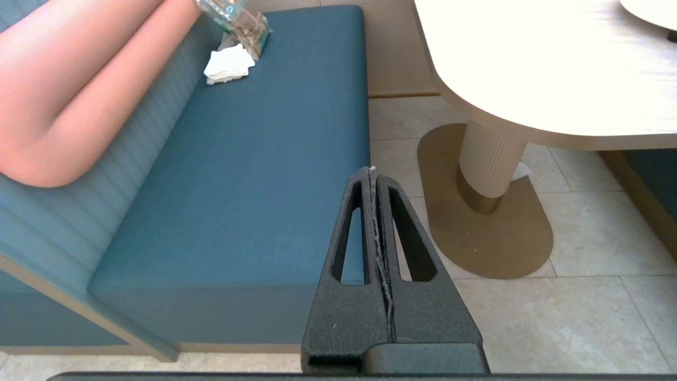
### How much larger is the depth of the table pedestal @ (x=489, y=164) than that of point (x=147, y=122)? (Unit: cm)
22.2

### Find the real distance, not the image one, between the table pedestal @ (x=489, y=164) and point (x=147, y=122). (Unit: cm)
93.5

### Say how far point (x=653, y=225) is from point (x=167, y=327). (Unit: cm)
145.7

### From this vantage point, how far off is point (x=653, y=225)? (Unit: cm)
110.9

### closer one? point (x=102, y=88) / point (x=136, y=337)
point (x=102, y=88)

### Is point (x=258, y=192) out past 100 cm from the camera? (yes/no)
no

